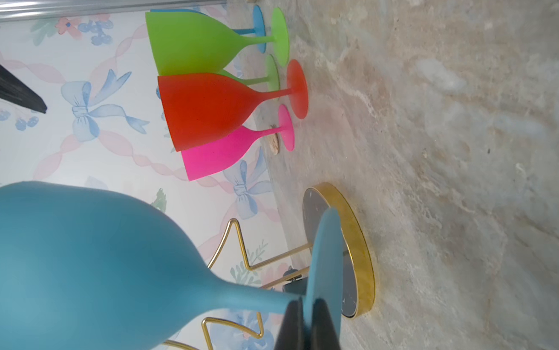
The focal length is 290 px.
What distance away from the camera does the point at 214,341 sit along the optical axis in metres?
0.69

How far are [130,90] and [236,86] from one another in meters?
0.52

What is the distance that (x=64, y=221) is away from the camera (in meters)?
0.13

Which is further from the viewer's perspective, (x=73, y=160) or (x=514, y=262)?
(x=73, y=160)

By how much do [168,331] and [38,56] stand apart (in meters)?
0.84

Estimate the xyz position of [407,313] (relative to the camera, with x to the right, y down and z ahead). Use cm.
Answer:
(11.5, 11.4, 25.4)

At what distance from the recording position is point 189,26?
341 mm

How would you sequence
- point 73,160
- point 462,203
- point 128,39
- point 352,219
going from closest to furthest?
point 462,203 → point 352,219 → point 73,160 → point 128,39

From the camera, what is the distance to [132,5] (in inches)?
29.38

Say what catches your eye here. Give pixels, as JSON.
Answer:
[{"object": "red wine glass", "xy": [208, 105]}]

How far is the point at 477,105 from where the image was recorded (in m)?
0.14

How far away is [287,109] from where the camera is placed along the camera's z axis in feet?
1.48

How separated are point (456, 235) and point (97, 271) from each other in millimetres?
189

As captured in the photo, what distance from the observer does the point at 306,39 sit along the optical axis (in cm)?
32.0

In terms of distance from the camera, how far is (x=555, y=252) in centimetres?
12.0

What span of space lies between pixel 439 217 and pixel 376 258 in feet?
0.36

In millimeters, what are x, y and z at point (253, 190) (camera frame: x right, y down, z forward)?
(-63, 34, 748)

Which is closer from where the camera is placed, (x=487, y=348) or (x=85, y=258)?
(x=85, y=258)
